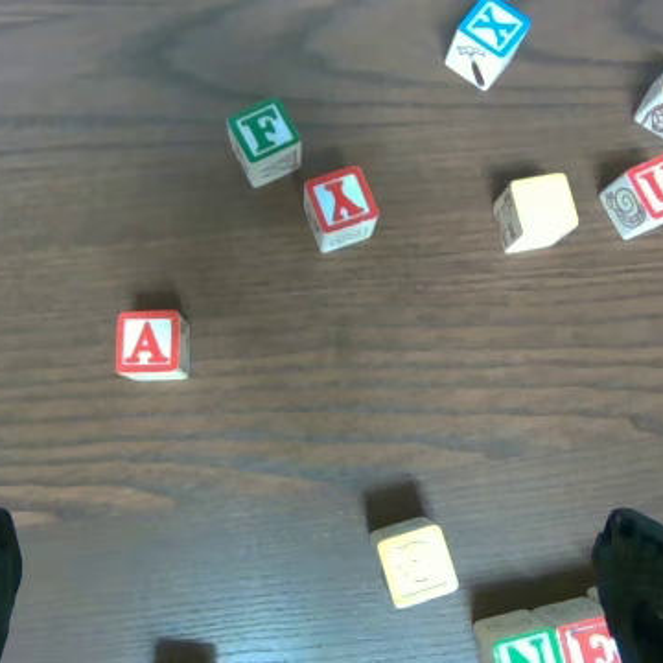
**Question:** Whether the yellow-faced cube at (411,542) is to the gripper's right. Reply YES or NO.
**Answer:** YES

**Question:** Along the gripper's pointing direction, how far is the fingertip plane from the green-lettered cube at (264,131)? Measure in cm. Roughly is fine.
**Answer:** 25 cm

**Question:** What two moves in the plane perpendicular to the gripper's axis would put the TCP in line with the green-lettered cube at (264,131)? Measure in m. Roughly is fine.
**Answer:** left 0.02 m / up 0.03 m

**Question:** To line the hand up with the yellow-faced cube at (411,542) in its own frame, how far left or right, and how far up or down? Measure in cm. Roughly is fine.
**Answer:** right 5 cm / down 13 cm

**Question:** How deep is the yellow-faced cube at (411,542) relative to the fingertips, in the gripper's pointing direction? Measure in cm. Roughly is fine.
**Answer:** 13 cm

